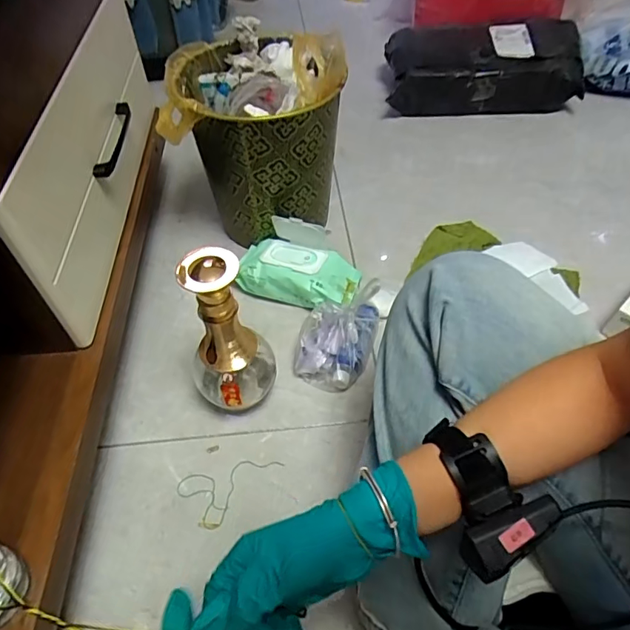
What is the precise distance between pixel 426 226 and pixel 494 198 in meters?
0.159

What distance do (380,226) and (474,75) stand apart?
410 mm

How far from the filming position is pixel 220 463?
599 mm

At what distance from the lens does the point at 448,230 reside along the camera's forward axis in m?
0.856

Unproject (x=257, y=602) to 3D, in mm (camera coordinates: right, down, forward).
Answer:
(-36, 183, 306)

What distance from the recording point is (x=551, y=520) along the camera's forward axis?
33.4 cm

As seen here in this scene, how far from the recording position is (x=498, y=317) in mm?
414

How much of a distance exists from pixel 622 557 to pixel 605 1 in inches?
49.68

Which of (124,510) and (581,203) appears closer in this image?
(124,510)

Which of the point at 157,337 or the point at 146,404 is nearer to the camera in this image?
the point at 146,404

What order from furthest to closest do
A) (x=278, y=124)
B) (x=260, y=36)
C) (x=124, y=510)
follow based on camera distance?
(x=260, y=36) > (x=278, y=124) > (x=124, y=510)

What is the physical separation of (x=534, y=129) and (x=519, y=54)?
15.7 centimetres

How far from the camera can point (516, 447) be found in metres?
0.347

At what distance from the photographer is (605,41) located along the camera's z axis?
40.71 inches

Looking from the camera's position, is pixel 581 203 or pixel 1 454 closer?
pixel 1 454

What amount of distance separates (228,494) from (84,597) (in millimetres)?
181

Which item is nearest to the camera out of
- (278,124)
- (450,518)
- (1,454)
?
(450,518)

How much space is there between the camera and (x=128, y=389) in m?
0.668

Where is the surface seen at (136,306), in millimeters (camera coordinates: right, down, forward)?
(-278, -14, 758)

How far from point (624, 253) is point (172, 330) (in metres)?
0.722

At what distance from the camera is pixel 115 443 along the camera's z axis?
61.8cm

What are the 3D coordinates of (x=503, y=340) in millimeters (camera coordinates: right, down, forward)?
(155, 21, 409)

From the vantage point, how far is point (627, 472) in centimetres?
39.2
